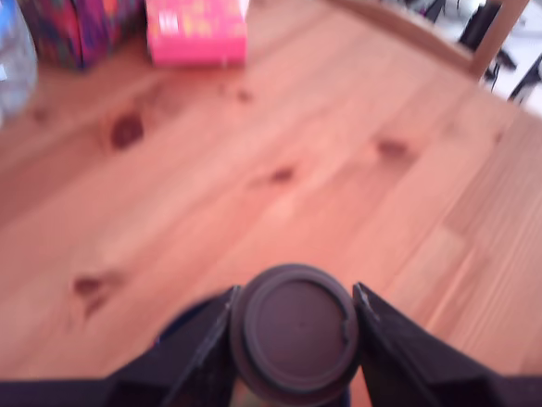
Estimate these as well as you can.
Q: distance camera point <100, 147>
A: 34.3 centimeters
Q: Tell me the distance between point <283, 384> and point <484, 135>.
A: 37.8 centimeters
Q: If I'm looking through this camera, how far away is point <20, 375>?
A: 24.1 centimeters
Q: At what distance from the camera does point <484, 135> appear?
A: 40.0 centimeters
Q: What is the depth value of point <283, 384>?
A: 9.9 centimeters
